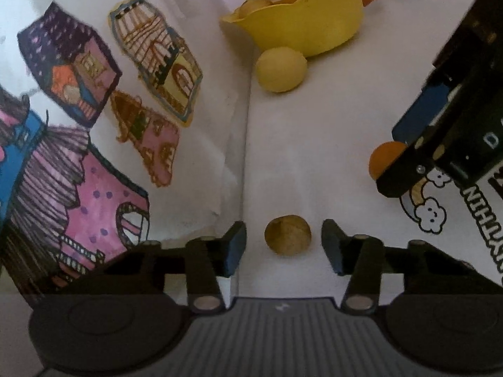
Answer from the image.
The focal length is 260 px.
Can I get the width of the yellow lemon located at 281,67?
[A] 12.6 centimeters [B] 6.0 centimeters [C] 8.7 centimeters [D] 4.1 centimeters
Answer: B
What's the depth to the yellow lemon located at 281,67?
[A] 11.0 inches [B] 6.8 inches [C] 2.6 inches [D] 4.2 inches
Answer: A
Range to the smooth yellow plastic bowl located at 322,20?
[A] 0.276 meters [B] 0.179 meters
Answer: A
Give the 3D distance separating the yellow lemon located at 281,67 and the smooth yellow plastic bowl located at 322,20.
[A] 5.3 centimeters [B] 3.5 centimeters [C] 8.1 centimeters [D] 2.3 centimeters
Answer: C
